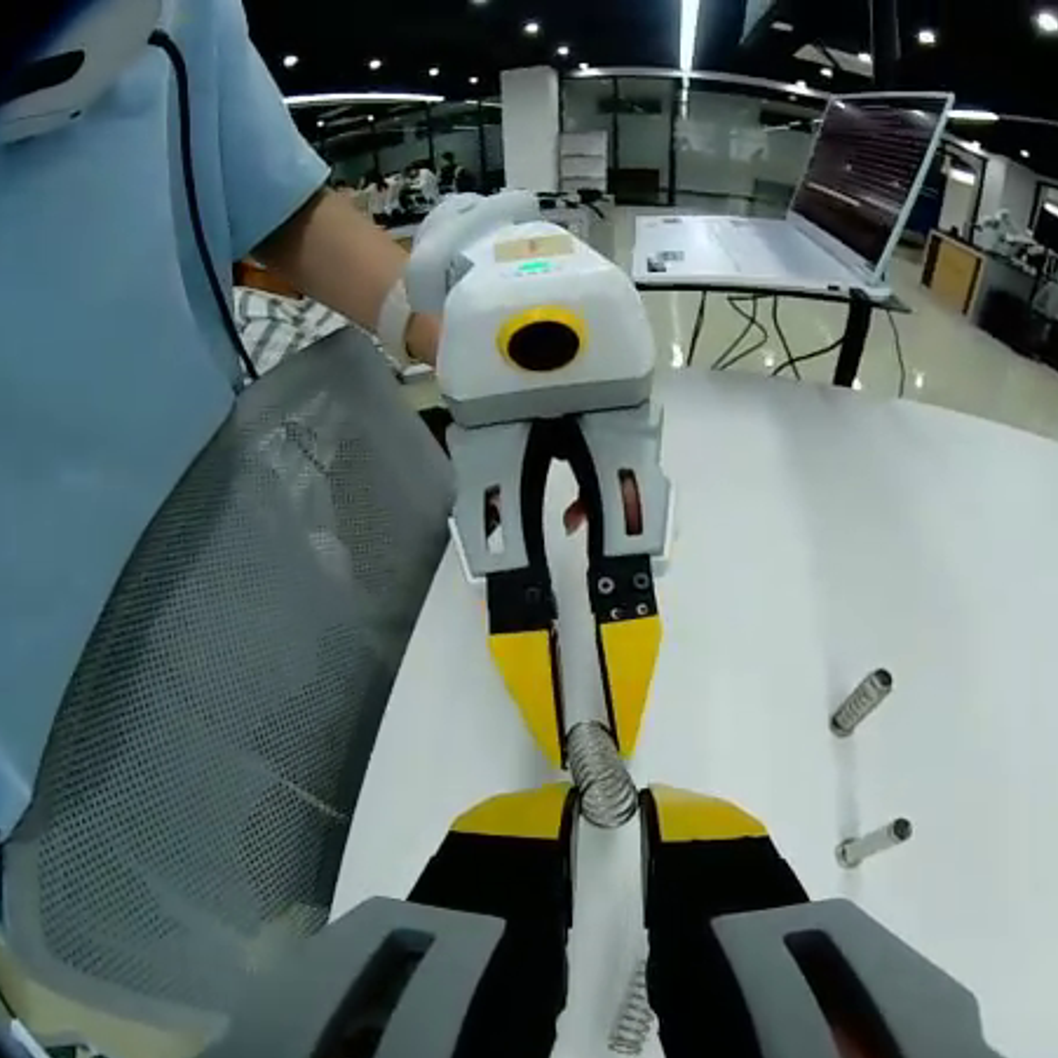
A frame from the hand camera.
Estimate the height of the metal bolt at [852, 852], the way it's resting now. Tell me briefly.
Its top is 57 mm up.
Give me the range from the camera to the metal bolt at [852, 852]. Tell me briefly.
199 mm.
